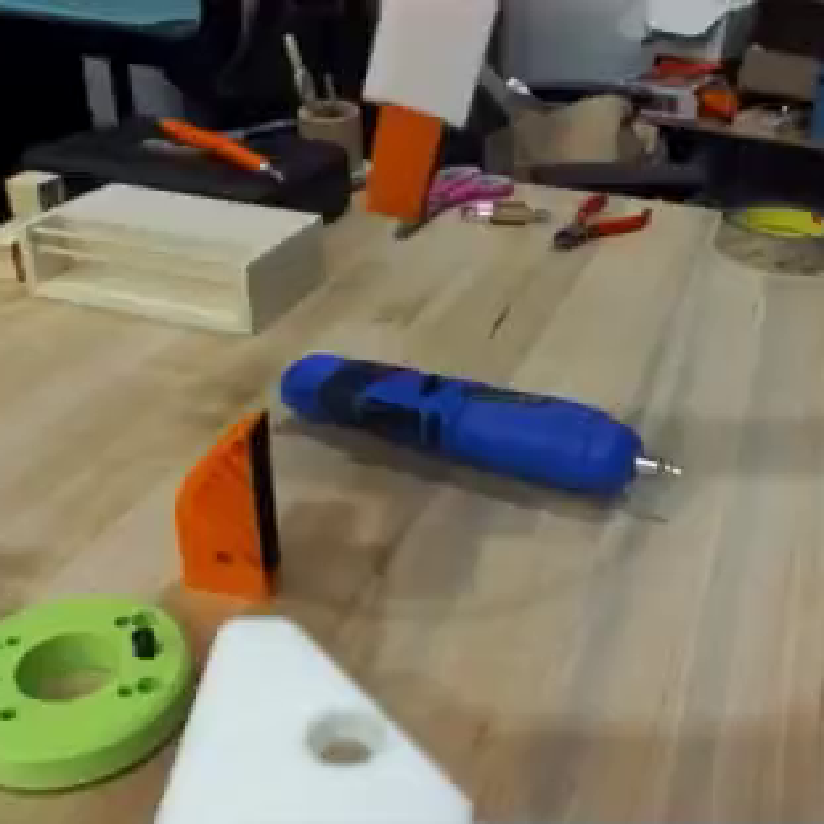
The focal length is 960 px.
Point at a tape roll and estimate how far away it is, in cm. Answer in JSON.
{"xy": [785, 237], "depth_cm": 79.1}
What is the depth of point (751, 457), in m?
0.546
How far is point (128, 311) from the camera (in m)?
0.681
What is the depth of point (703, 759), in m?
0.362
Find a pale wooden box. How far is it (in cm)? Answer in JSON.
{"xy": [165, 253], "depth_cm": 65.7}
